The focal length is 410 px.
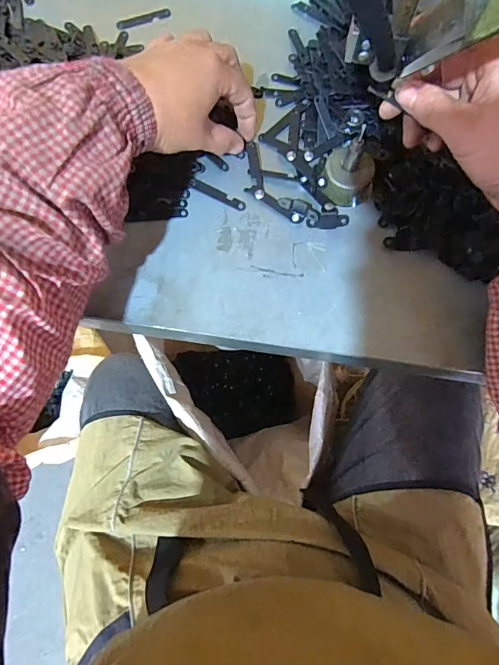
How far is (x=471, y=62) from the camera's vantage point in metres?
0.255

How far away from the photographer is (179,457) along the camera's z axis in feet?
1.746

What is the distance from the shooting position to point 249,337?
31.9cm

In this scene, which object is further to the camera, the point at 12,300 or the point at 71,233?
the point at 71,233

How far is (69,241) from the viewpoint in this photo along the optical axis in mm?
233

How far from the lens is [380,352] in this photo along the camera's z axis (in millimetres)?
314

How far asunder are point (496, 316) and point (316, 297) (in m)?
0.124

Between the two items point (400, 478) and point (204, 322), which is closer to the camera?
point (204, 322)

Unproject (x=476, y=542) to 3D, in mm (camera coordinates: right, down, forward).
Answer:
(253, 234, 460)

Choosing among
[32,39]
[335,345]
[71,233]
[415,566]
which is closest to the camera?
[71,233]

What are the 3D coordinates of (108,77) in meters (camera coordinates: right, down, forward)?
(-0.083, -0.152, 0.244)

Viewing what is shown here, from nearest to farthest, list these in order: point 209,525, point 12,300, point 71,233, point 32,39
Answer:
point 12,300, point 71,233, point 32,39, point 209,525

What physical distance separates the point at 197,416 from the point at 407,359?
349mm

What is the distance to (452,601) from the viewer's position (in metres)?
0.400

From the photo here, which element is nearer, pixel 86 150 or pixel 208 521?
pixel 86 150

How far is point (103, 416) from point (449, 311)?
1.507 ft

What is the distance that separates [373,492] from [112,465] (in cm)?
32.5

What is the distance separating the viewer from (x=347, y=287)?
1.068ft

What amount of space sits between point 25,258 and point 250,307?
0.159 m

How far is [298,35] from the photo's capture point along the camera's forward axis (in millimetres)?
387

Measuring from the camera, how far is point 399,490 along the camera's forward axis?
0.474 m

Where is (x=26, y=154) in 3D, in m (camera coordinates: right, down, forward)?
(-0.114, -0.092, 0.212)

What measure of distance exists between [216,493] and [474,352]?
34.1 centimetres
